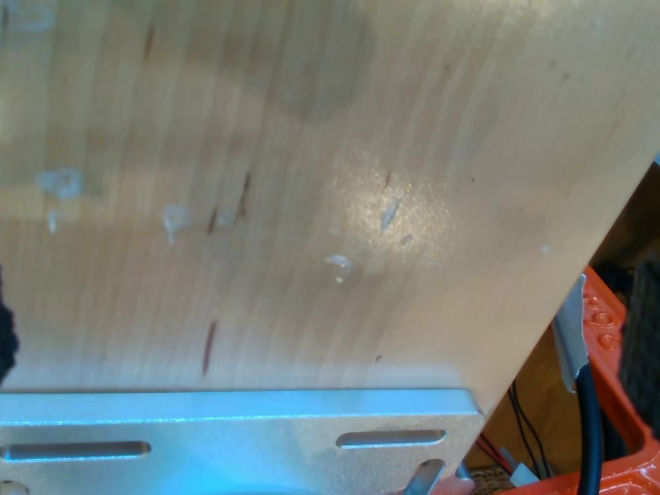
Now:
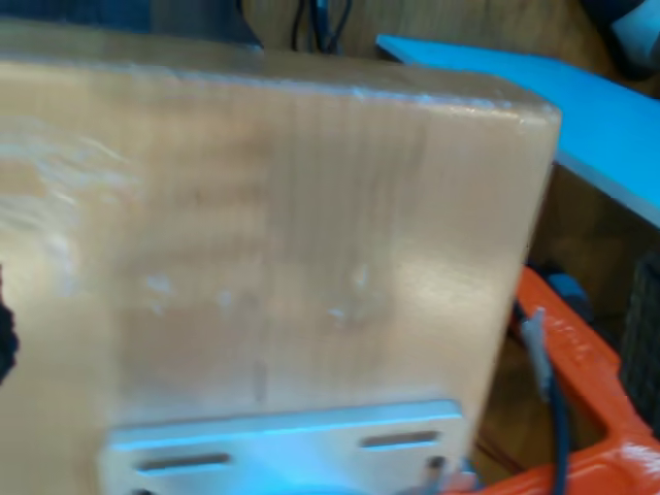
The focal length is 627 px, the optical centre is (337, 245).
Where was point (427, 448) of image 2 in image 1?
[424, 449]
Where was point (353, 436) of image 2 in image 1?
[328, 429]
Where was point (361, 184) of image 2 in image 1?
[421, 66]
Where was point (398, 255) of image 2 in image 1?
[447, 189]
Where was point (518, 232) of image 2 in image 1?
[616, 180]
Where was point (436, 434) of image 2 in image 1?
[440, 433]
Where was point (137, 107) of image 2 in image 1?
out of view
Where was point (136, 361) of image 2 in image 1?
[20, 298]
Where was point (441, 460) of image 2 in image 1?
[440, 464]
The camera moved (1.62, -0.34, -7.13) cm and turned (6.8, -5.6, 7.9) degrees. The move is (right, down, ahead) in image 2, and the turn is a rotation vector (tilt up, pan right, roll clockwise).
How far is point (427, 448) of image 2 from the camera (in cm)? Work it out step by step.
In image 1: (424, 449)
Lens distortion: small
Corrected for the turn = (424, 449) rotated by (-6.8, 5.6, -7.9) degrees = (528, 521)
Shift in x = 528 - 427 = 101 px
Pixels from centre = 528 - 337 = 191 px
Depth = (focal length × move right - pixels from centre × move ahead) / shift = (627 × 1.62 - 191 × (-7.13)) / 101 = (1015.74 - (-1361.83)) / 101 = 2377.57 / 101 = 23.5 cm
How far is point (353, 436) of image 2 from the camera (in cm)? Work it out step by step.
In image 1: (328, 429)
Lens distortion: small
Corrected for the turn = (328, 429) rotated by (-6.8, 5.6, -7.9) degrees = (422, 509)
Shift in y = 509 - 436 = 73 px
Pixels from centre = 509 - 245 = 264 px
Depth = (focal length × move down - pixels from centre × move ahead) / shift = (627 × (-0.34) - 264 × (-7.13)) / 73 = (-213.18 - (-1882.32)) / 73 = 1669.14 / 73 = 22.9 cm
